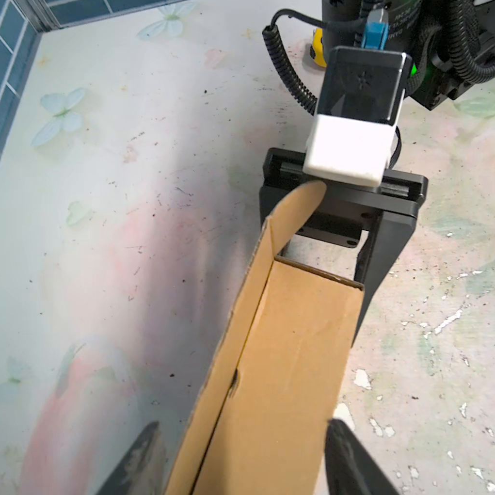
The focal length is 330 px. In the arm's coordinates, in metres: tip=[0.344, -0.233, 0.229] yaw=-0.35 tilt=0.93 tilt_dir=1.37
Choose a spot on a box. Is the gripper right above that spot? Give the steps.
Box: pixel (249, 455)
Where the gripper would land: (265, 429)
Error right in the image ≈ -0.007 m
Error up in the image ≈ -0.010 m
Image right, in the arm's axes = (cos(yaw), sin(yaw)) = (cos(-0.35), sin(-0.35)) = (0.939, -0.343)
Image up, in the arm's axes = (-sin(yaw), cos(yaw)) = (0.343, 0.939)
Move = error right * image right + error up * image up = -0.007 * (0.939, -0.343) + (-0.010) * (0.343, 0.939) = (-0.010, -0.007) m
Goal = tip + move = (0.344, -0.233) + (-0.010, -0.007) = (0.334, -0.240) m
Distance to move = sqrt((-0.010)^2 + (-0.007)^2) = 0.012 m
Lined up (within 0.02 m)? 0.012 < 0.02, so yes
